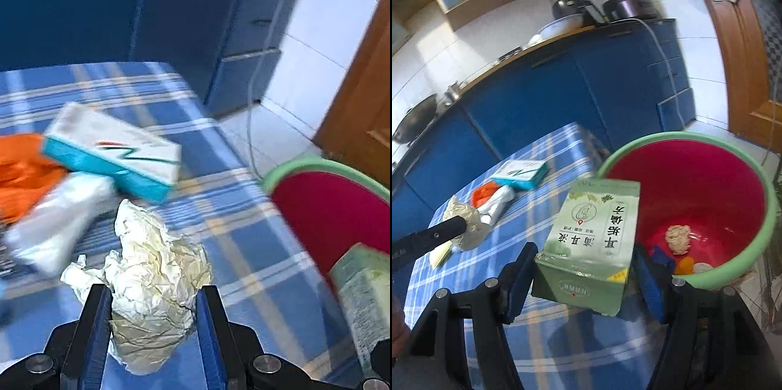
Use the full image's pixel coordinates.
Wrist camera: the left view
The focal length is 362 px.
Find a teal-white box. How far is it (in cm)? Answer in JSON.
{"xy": [113, 154], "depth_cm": 22.9}
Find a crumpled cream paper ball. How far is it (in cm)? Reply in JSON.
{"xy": [156, 294], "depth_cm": 10.5}
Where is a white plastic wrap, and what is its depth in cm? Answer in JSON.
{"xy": [58, 217], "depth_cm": 19.7}
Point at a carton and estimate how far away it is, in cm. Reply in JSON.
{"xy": [388, 305], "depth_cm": 15.5}
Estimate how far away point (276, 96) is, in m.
1.407
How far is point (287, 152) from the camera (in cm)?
128.1
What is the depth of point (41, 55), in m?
0.627
